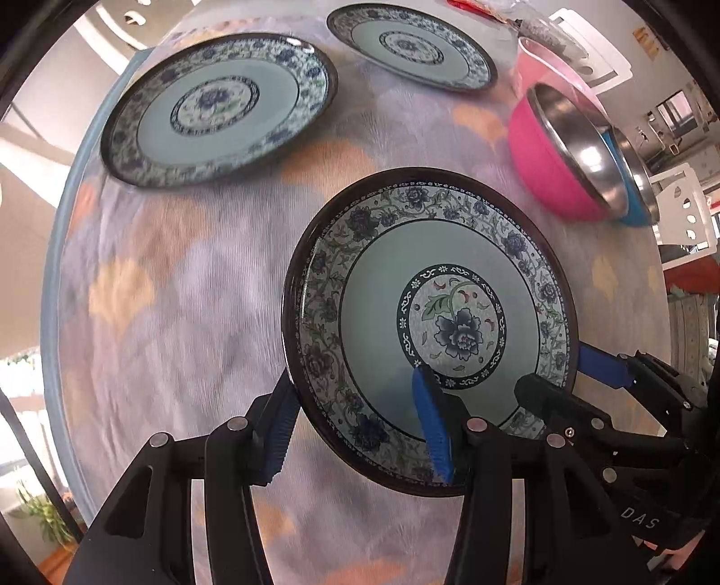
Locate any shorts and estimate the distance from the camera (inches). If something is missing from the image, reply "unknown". unknown
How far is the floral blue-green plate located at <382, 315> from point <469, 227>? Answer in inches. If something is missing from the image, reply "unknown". 3.4
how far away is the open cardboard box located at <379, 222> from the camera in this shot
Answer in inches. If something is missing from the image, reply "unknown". unknown
